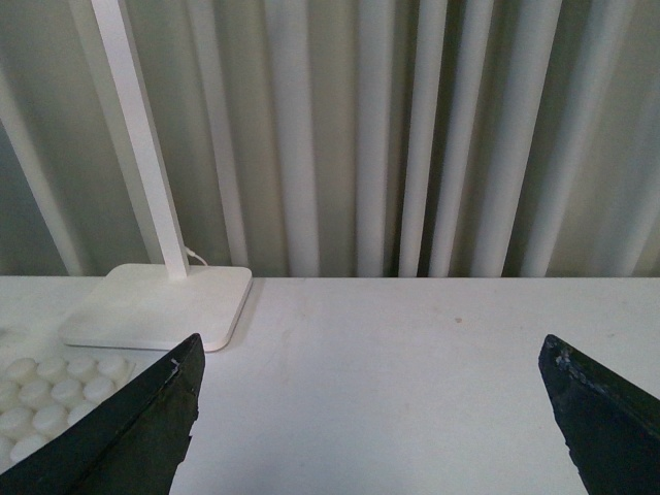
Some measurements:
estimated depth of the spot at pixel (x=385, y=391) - 423 mm
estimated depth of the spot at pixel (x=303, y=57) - 485 mm
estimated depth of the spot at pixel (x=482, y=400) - 410 mm
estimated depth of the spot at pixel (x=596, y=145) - 542 mm
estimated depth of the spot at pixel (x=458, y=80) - 487 mm
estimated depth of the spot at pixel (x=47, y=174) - 573 mm
